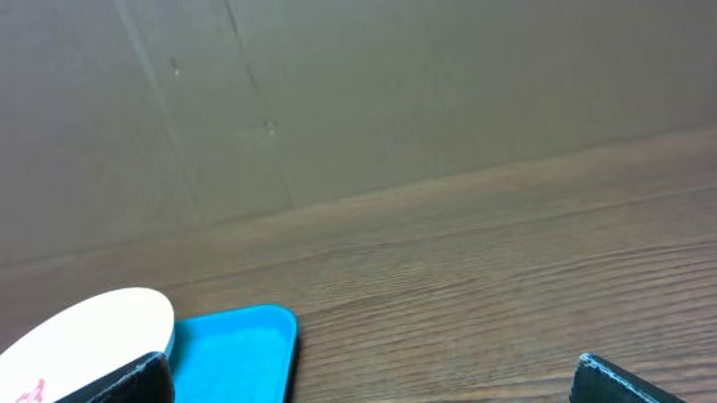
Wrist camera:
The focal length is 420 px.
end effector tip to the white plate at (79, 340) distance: 17.5 inches
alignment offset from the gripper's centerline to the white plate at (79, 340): 11.6 inches left / 8.3 inches down
